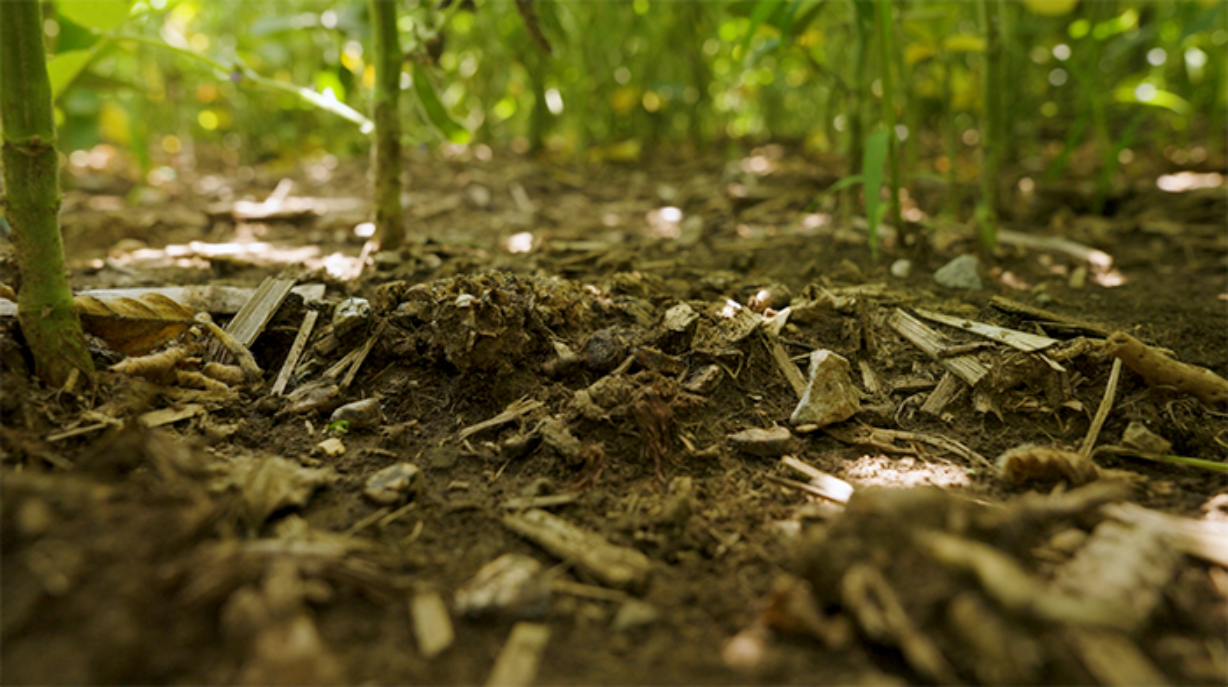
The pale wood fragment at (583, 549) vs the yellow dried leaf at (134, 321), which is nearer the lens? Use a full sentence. Of the pale wood fragment at (583, 549) and the yellow dried leaf at (134, 321), the shallower in depth is the pale wood fragment.
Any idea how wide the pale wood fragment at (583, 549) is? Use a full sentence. A gripper closing on the pale wood fragment at (583, 549) needs an opening of about 0.010 meters.
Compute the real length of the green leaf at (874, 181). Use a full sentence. The estimated length of the green leaf at (874, 181) is 0.056 meters.
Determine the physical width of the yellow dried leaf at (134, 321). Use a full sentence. The yellow dried leaf at (134, 321) has a width of 0.020 meters.
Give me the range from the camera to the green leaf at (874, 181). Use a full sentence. The green leaf at (874, 181) is at a depth of 0.372 meters.
